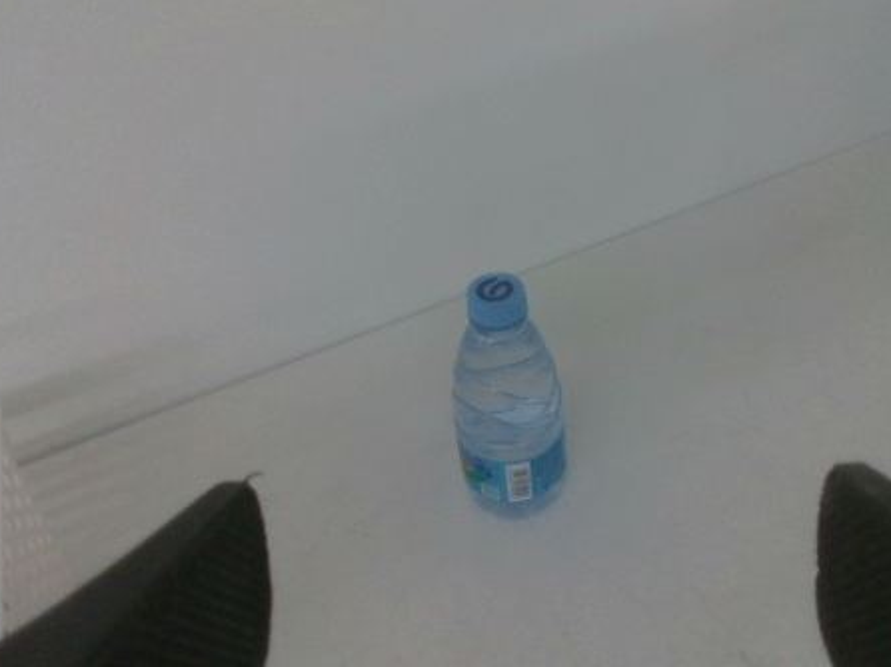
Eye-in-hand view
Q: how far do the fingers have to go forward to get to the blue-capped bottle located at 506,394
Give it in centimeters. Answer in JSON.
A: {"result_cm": 34.0}
